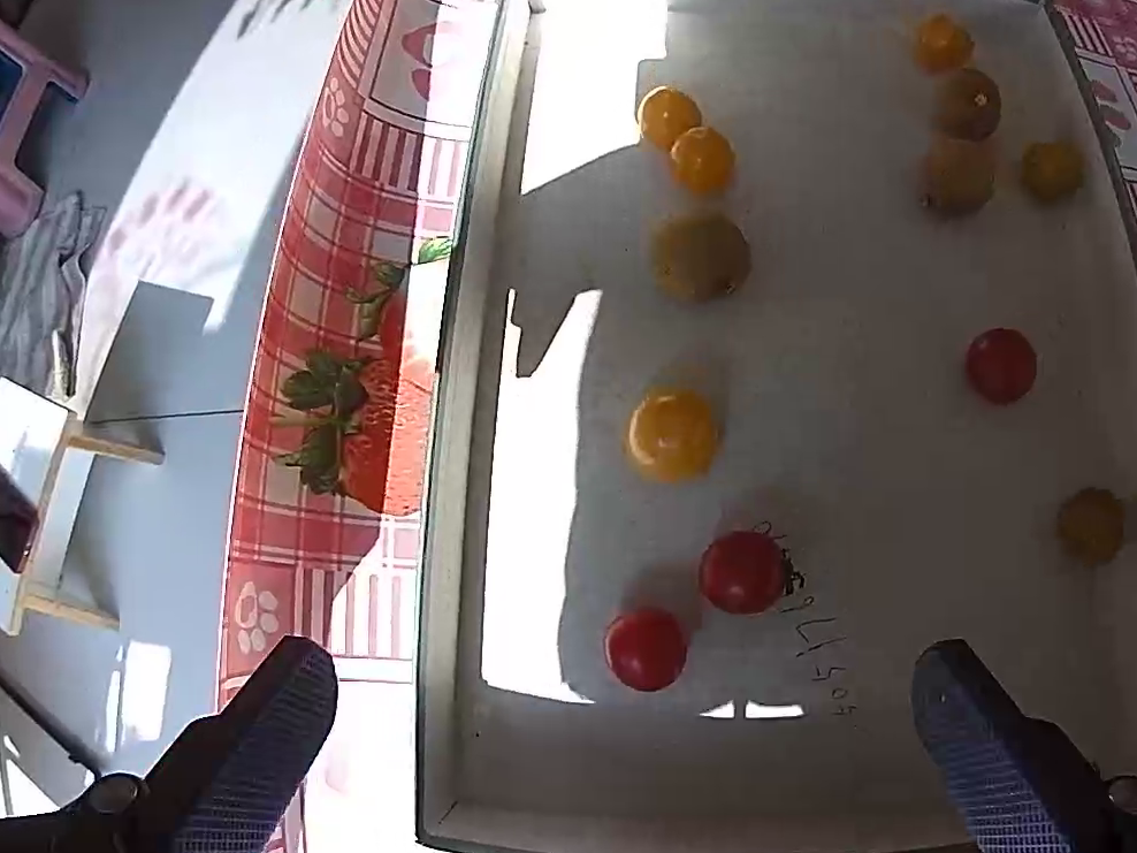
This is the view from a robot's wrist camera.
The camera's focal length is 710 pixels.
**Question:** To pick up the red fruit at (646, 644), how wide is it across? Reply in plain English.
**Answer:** 2.1cm, roughly.

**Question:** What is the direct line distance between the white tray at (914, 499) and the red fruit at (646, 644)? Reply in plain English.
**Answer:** Looks like 8.8cm.

